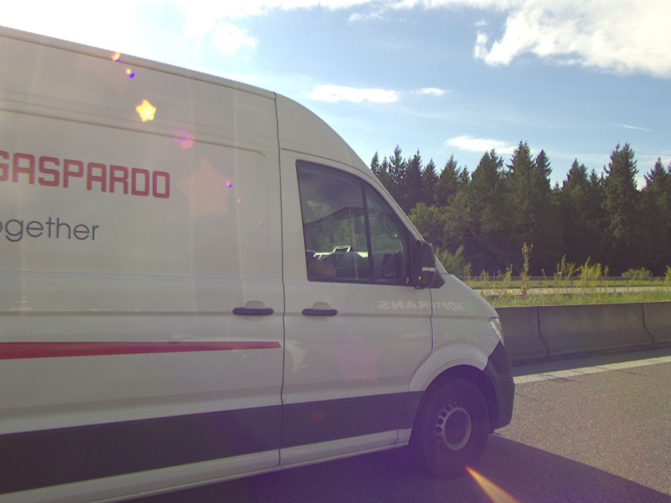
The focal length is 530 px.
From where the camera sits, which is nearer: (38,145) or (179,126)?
(38,145)

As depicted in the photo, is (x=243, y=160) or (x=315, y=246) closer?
(x=243, y=160)

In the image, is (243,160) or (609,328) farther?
(609,328)

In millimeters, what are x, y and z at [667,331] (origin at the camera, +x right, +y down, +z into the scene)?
(7176, 1689, 12196)

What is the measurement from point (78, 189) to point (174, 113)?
654 mm

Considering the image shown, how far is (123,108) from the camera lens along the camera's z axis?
2.69 metres

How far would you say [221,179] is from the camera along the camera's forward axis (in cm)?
312

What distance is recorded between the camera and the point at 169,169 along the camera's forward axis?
112 inches

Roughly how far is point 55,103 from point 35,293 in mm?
878

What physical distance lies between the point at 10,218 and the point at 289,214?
1488 mm

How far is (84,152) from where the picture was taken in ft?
8.35

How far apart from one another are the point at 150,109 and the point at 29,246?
916 millimetres

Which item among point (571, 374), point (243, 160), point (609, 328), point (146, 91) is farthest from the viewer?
point (609, 328)

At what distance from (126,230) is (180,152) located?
0.50m

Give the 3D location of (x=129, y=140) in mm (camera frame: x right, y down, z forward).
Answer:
(-1048, -537, 2639)

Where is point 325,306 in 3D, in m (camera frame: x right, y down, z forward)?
(-0.07, 0.33, 3.29)

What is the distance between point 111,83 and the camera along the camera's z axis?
2.67 metres

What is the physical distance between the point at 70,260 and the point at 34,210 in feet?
0.89

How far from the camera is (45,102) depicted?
2465 millimetres

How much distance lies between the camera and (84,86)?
2590mm

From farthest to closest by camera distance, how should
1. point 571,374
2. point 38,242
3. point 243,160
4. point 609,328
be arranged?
point 609,328 > point 571,374 > point 243,160 > point 38,242

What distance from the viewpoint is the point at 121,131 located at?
2662mm

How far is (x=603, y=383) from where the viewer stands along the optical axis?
7.18 m
